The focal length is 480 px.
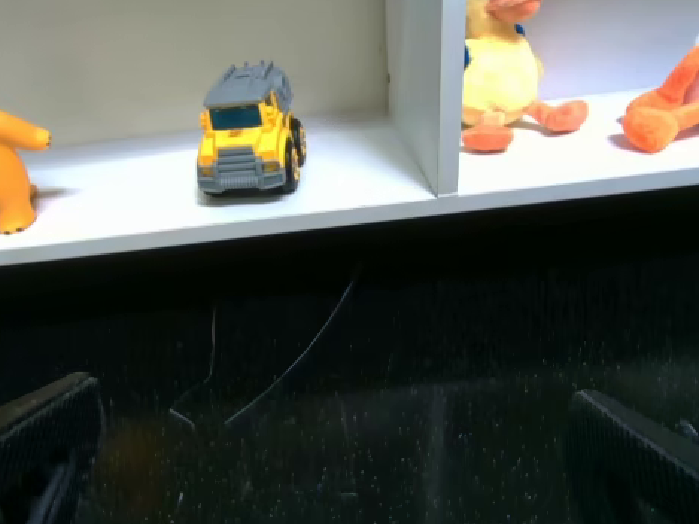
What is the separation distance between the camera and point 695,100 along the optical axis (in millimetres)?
323

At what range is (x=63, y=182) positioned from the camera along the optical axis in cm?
37.1

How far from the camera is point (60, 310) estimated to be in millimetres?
386

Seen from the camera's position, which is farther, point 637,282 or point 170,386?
point 637,282

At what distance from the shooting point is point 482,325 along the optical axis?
34.0 centimetres

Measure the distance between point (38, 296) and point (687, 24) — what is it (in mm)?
598

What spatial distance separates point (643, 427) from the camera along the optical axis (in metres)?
0.082

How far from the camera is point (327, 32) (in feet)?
1.366

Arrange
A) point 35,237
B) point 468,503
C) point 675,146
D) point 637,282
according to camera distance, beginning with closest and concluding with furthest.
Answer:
1. point 468,503
2. point 35,237
3. point 675,146
4. point 637,282

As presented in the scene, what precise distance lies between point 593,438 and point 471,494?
0.169m

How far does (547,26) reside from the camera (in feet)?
1.346

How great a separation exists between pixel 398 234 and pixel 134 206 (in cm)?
23.1

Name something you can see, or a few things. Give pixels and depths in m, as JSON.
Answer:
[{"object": "tabletop", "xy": [333, 366], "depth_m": 0.315}]

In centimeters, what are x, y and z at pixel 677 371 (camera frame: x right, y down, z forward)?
(19.0, 6.4, 29.6)

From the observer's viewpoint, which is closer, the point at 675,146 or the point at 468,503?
the point at 468,503

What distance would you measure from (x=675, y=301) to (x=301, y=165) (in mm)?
275

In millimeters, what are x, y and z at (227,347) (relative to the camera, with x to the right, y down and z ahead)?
(-87, 61, 336)

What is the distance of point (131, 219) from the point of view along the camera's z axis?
306mm
